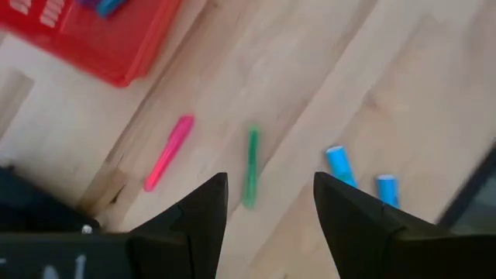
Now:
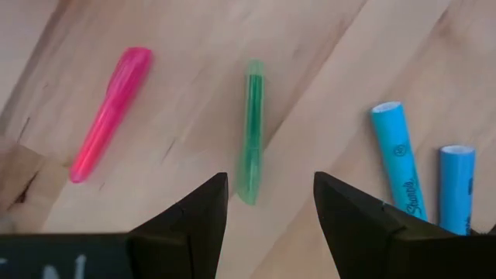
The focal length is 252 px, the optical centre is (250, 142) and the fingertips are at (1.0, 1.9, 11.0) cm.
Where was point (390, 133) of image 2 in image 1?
[336, 165]
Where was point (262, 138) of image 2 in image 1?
[258, 167]
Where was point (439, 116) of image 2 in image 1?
[374, 155]
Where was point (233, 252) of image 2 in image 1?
[235, 246]
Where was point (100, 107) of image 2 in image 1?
[163, 148]
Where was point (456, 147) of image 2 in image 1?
[385, 176]
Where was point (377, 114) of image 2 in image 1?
[329, 153]
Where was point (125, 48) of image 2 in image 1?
[180, 115]
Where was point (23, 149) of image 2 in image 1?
[119, 171]
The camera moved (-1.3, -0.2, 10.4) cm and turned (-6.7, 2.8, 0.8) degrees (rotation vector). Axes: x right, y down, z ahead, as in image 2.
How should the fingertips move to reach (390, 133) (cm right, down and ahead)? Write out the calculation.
Same point in image 1: (336, 165)
Lens distortion: small
Corrected for the turn = (336, 165) rotated by (6.7, -2.8, -0.8) degrees = (322, 134)
Shift in x = 322 - 390 = -68 px
Pixels from centre = 322 - 250 = 72 px
Depth = (focal length * move right - pixels from centre * move ahead) / shift = (252 * (-1.3) - 72 * 10.4) / (-68) = (-327.6 - 748.8) / (-68) = -1076.4 / (-68) = 15.8 cm
Right of the camera = (x - centre x) * depth / focal length = (390 - 250) * 15.8 / 252 = 8.8 cm
Down from the camera = (y - centre y) * depth / focal length = (133 - 142) * 15.8 / 252 = -0.6 cm
From the fingertips = (right, down, depth) - fingertips = (8.8, -0.6, 15.8) - (1.0, 1.9, 11.0) = (7.8, -2.5, 4.8) cm
If I closed now, would that point be between the fingertips? no
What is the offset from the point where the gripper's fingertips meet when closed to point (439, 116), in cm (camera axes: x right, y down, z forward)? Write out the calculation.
Same point in image 1: (374, 155)
Lens distortion: small
Corrected for the turn = (374, 155) rotated by (6.7, -2.8, -0.8) degrees = (359, 124)
Shift in x = 359 - 439 = -80 px
Pixels from centre = 359 - 250 = 109 px
Depth = (focal length * move right - pixels from centre * move ahead) / shift = (252 * (-1.3) - 109 * 10.4) / (-80) = (-327.6 - 1133.6) / (-80) = -1461.2 / (-80) = 18.3 cm
Right of the camera ≈ 14.0 cm
Down from the camera ≈ -1.9 cm
From the fingertips = (right, down, depth) - fingertips = (14.0, -1.9, 18.3) - (1.0, 1.9, 11.0) = (13.0, -3.8, 7.3) cm
If I closed now, would that point be between the fingertips? no
